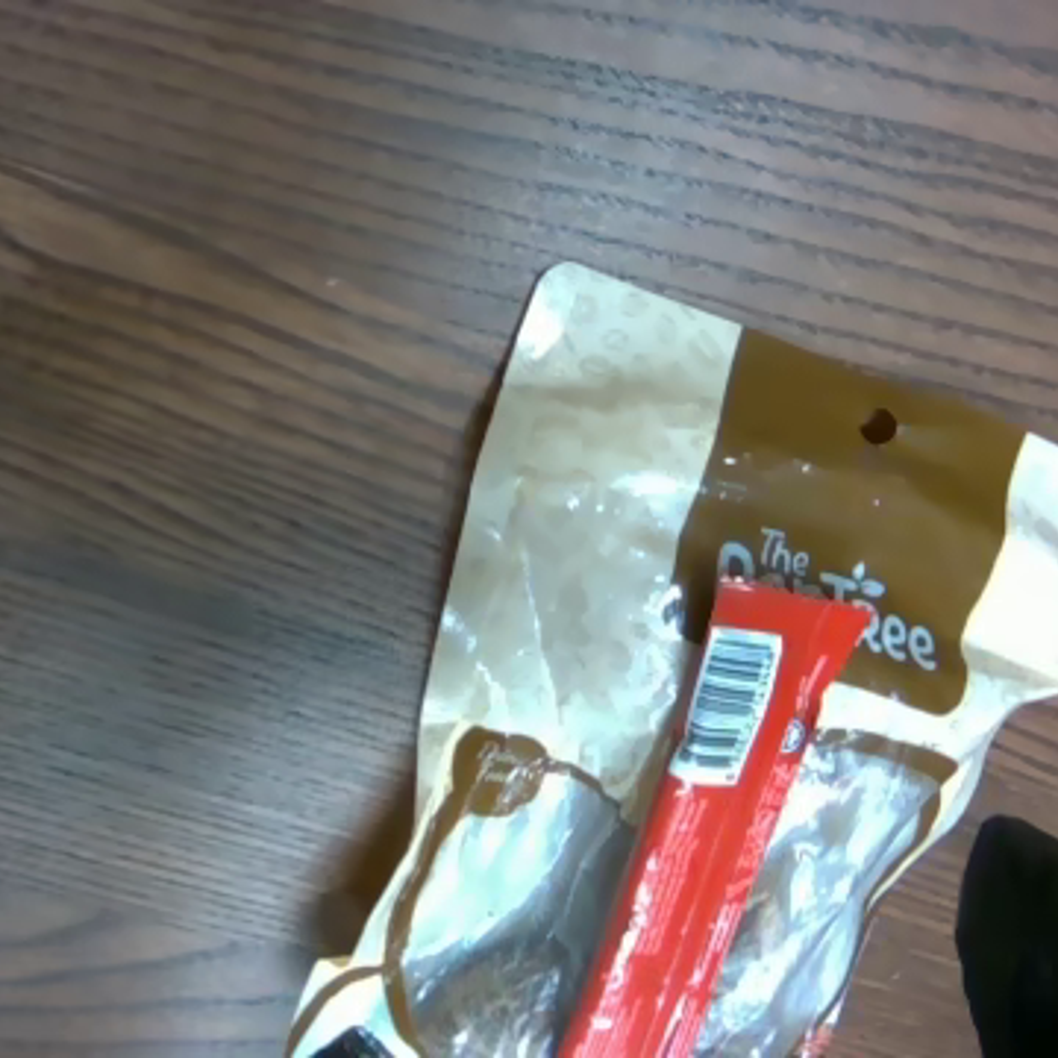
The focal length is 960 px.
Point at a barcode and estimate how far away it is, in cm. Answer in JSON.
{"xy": [745, 650], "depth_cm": 18.9}
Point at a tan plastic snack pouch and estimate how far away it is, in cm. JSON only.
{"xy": [697, 454], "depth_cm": 19.8}
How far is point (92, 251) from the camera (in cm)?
18.7
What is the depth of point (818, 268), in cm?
19.8
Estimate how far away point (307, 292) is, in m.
0.192
